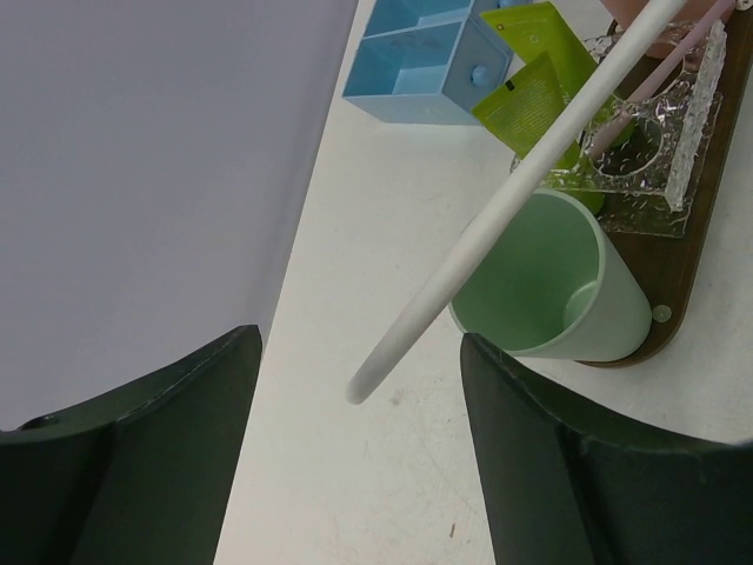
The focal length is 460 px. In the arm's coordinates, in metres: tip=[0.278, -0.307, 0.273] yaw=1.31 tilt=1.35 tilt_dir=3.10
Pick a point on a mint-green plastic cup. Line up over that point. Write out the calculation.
Mint-green plastic cup: at (553, 293)
Where the gripper would land: (625, 411)
Gap right in the image ≈ -0.019 m
Gap up in the image ≈ 0.079 m
Image right, in the arm's axes = (cos(yaw), sin(yaw)) = (cos(1.31), sin(1.31)) = (0.258, 0.966)
Image up, in the arm's axes = (-sin(yaw), cos(yaw)) = (-0.966, 0.258)
Move = gap right × image right + gap up × image up = -0.019 × (0.258, 0.966) + 0.079 × (-0.966, 0.258) = (-0.081, 0.002) m
New position = tip + move = (0.278, -0.307) + (-0.081, 0.002) = (0.197, -0.305) m
Length of the move = √((-0.081)² + 0.002²) = 0.081 m
Lined up already (within 0.02 m)? 0.081 ≥ 0.02, so no
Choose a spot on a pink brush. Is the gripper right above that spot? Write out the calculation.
Pink brush: at (602, 140)
Where the gripper would land: (625, 411)
Gap right in the image ≈ 0.045 m (measured parallel to the ground, though from here the point appears left of the landing spot)
Gap up in the image ≈ 0.145 m
Image right, in the arm's axes = (cos(yaw), sin(yaw)) = (cos(1.31), sin(1.31)) = (0.258, 0.966)
Image up, in the arm's axes = (-sin(yaw), cos(yaw)) = (-0.966, 0.258)
Move = gap right × image right + gap up × image up = 0.045 × (0.258, 0.966) + 0.145 × (-0.966, 0.258) = (-0.128, 0.081) m
New position = tip + move = (0.278, -0.307) + (-0.128, 0.081) = (0.150, -0.226) m
Length of the move = √((-0.128)² + 0.081²) = 0.151 m
Lined up (within 0.02 m)? 0.151 ≥ 0.02, so no
